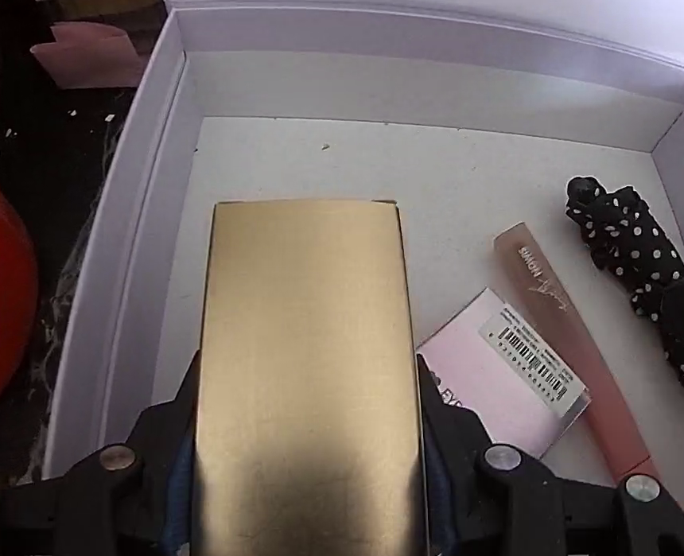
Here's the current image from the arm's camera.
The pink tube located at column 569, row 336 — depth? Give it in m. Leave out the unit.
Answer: 0.147
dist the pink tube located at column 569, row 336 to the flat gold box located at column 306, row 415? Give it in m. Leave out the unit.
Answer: 0.099
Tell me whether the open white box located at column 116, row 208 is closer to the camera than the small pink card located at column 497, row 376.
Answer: yes
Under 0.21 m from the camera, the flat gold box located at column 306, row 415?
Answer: yes
